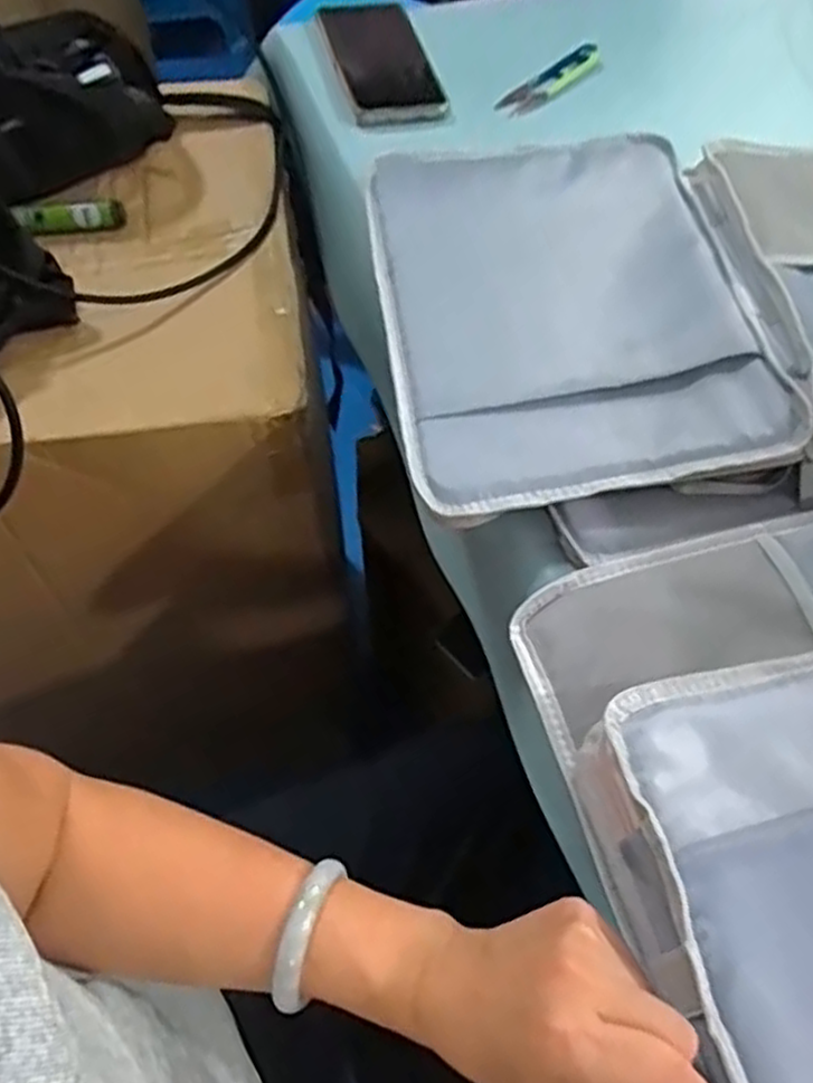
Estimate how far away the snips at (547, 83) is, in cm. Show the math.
Edge pixels: (498, 111), (597, 46)
Real span ≈ 10.1 cm
Span in the image = sqrt((597 - 498)^2 + (111 - 46)^2) = 118 px
Focal length ≈ 820 px
Depth = focal length * real span / span in the image = 820 * 10.1 / 118 = 70.2 cm
